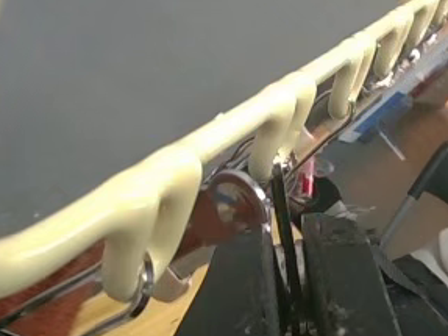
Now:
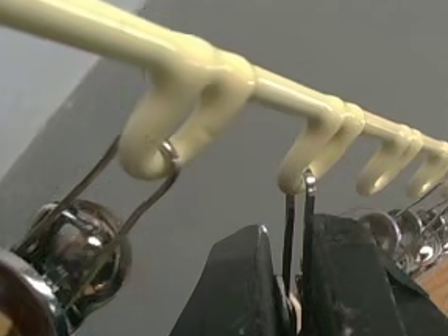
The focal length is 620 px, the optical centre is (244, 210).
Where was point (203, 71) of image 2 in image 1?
moved
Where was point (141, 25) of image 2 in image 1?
moved
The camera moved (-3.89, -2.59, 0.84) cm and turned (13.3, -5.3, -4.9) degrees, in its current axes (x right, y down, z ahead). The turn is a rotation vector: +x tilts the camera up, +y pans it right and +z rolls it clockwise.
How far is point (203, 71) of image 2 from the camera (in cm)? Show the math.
Match in image 1: it moved, so can't triangulate
Depth ≈ 8.7 cm
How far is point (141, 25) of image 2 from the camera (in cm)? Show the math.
Match in image 1: it moved, so can't triangulate
Depth ≈ 8.0 cm
